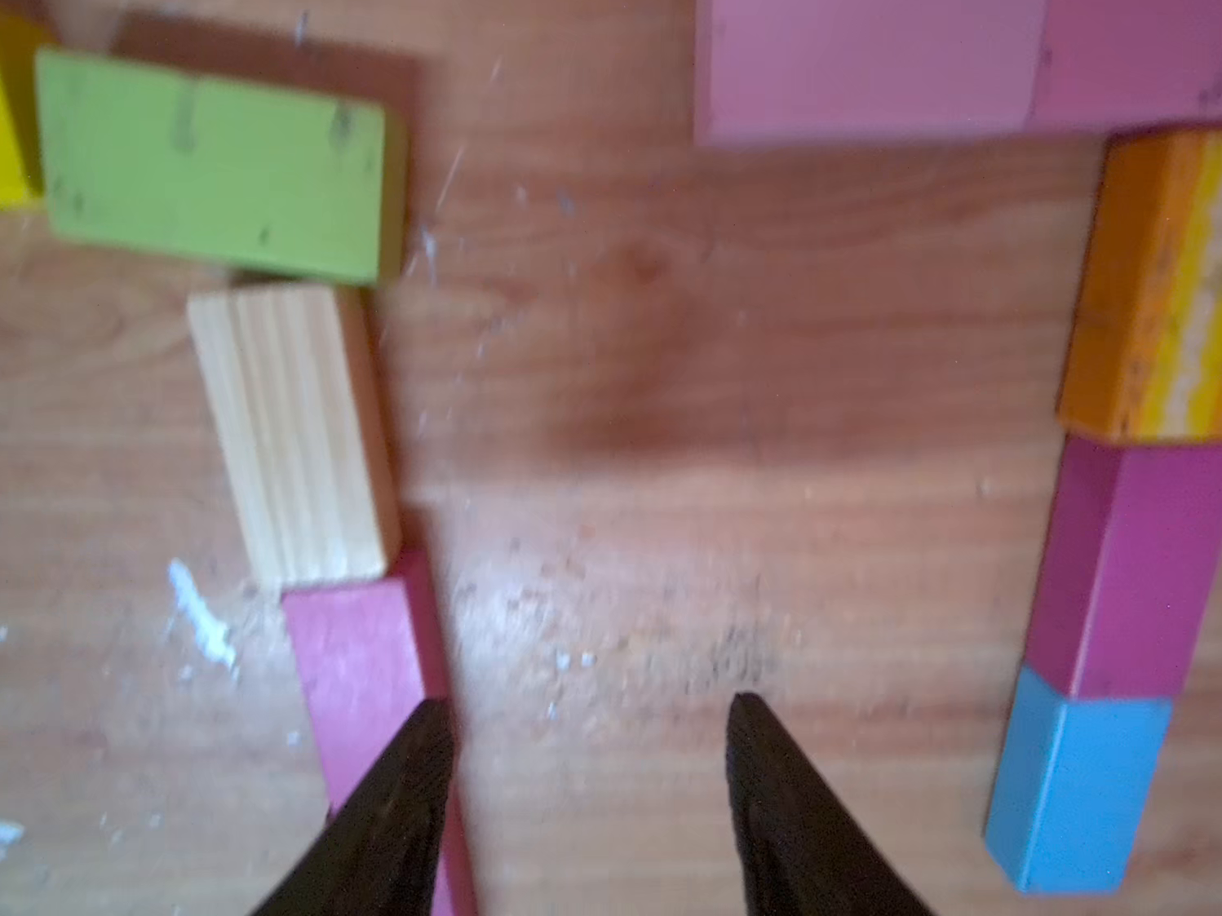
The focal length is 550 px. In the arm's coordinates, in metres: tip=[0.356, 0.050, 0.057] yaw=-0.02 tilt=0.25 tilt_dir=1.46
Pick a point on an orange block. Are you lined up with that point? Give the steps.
Orange block: at (1182, 285)
Where the gripper would land: (593, 595)
Error right in the picture ≈ 0.116 m
Error up in the picture ≈ 0.071 m
Picture right, in the arm's axes = (cos(yaw), sin(yaw)) = (cos(-0.02), sin(-0.02)) = (1.000, -0.020)
Picture up, in the arm's axes = (-sin(yaw), cos(yaw)) = (0.020, 1.000)
Move = error right × picture right + error up × picture up = 0.116 × (1.000, -0.020) + 0.071 × (0.020, 1.000) = (0.117, 0.069) m
Target = tip + move = (0.356, 0.050) + (0.117, 0.069) = (0.473, 0.119) m
Length of the move = √(0.117² + 0.069²) = 0.136 m
Lined up (within 0.02 m)? 0.136 ≥ 0.02, so no
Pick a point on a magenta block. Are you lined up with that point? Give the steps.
Magenta block: at (1131, 563)
Where the gripper would land: (593, 595)
Error right in the picture ≈ 0.121 m
Error up in the picture ≈ 0.015 m
Picture right, in the arm's axes = (cos(yaw), sin(yaw)) = (cos(-0.02), sin(-0.02)) = (1.000, -0.020)
Picture up, in the arm's axes = (-sin(yaw), cos(yaw)) = (0.020, 1.000)
Move = error right × picture right + error up × picture up = 0.121 × (1.000, -0.020) + 0.015 × (0.020, 1.000) = (0.121, 0.013) m
Target = tip + move = (0.356, 0.050) + (0.121, 0.013) = (0.477, 0.063) m
Length of the move = √(0.121² + 0.013²) = 0.122 m
Lined up (within 0.02 m)? 0.122 ≥ 0.02, so no
